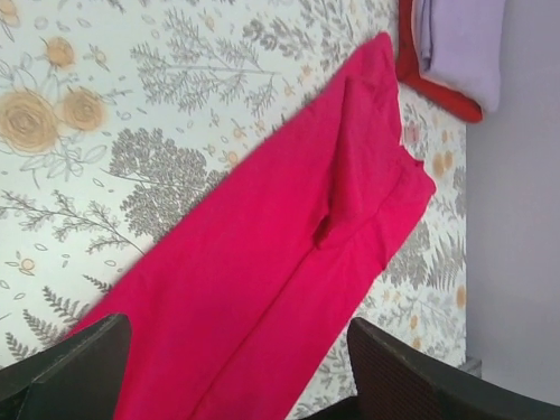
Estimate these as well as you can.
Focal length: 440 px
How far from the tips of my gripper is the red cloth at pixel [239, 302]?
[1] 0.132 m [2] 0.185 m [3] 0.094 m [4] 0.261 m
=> 4
